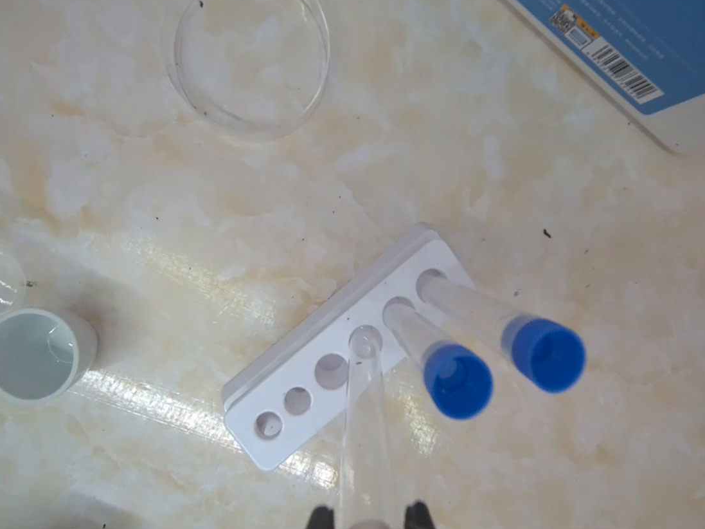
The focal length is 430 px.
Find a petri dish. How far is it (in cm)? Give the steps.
Location: (250, 46)
Opposite edges: (176, 23), (328, 67)
Apparent size = √((328 − 176)² + (67 − 23)²) = 158 px
Physical size ≈ 8.8 cm
Depth = focal length × physical size ÷ apparent size = 430 × 8.8 ÷ 158 = 23.9 cm
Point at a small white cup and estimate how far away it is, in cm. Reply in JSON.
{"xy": [40, 346], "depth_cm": 22.7}
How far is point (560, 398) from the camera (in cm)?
28.6
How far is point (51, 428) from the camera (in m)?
0.25
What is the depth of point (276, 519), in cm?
26.8
